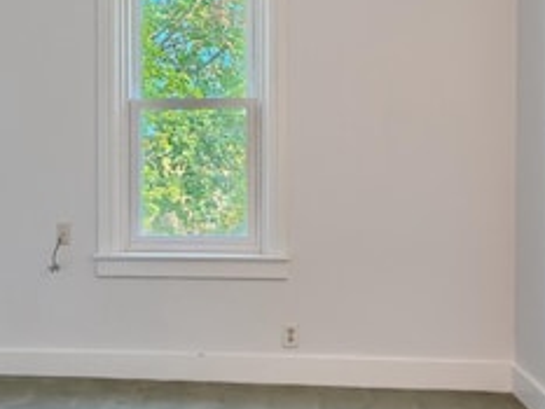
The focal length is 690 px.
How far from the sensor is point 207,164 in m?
3.65

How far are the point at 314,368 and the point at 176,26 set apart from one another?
192 centimetres

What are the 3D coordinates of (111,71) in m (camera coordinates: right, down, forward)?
(-0.87, -0.71, 3.55)

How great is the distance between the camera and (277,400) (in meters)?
3.38

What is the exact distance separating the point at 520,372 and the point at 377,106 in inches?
57.0

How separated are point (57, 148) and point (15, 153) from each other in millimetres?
236

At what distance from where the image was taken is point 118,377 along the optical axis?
11.8 ft

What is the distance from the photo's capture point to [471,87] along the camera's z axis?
356cm

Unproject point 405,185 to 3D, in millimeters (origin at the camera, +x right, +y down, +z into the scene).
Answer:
(650, -104, 3587)

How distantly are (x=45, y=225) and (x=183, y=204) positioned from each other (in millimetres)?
753

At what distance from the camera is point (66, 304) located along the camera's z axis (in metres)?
3.62

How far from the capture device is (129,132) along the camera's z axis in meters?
3.62

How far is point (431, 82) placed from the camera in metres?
3.56

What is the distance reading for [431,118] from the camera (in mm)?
3568

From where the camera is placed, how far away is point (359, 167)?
3581mm

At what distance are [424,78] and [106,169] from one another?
67.0 inches

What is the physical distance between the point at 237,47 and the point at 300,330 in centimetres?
151

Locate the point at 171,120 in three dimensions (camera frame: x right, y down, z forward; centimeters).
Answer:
(-55, -46, 363)
